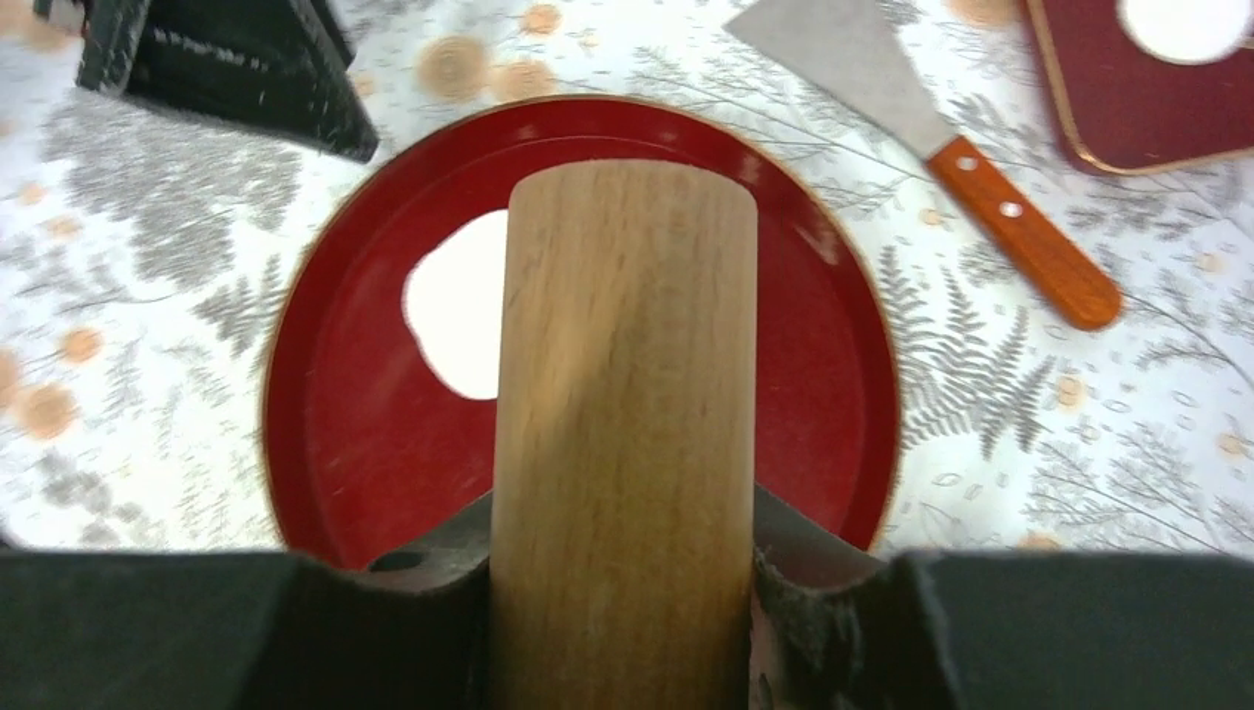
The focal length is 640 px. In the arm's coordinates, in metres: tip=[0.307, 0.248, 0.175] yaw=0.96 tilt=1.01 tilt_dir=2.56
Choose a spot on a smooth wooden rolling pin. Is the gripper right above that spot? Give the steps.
Smooth wooden rolling pin: at (629, 329)
Going straight down, the gripper lands at: (629, 440)
Gap right in the image ≈ 0.004 m
Gap up in the image ≈ 0.013 m
Image right, in the arm's axes = (cos(yaw), sin(yaw)) = (cos(0.96), sin(0.96)) = (0.574, 0.819)
Image up, in the arm's axes = (-sin(yaw), cos(yaw)) = (-0.819, 0.574)
Move = gap right * image right + gap up * image up = 0.004 * (0.574, 0.819) + 0.013 * (-0.819, 0.574) = (-0.008, 0.011) m
Target = tip + move = (0.307, 0.248) + (-0.008, 0.011) = (0.299, 0.259) m
Length of the move = sqrt((-0.008)^2 + 0.011^2) = 0.014 m
Lined up (within 0.02 m)? 0.014 < 0.02, so yes
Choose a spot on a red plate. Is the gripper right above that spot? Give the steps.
Red plate: at (376, 443)
Going straight down, the gripper lands at: (629, 440)
Gap right in the image ≈ -0.140 m
Gap up in the image ≈ 0.003 m
Image right, in the arm's axes = (cos(yaw), sin(yaw)) = (cos(0.96), sin(0.96)) = (0.574, 0.819)
Image up, in the arm's axes = (-sin(yaw), cos(yaw)) = (-0.819, 0.574)
Move = gap right * image right + gap up * image up = -0.140 * (0.574, 0.819) + 0.003 * (-0.819, 0.574) = (-0.083, -0.113) m
Target = tip + move = (0.307, 0.248) + (-0.083, -0.113) = (0.224, 0.135) m
Length of the move = sqrt((-0.083)^2 + (-0.113)^2) = 0.140 m
Lined up (within 0.02 m)? 0.140 >= 0.02, so no
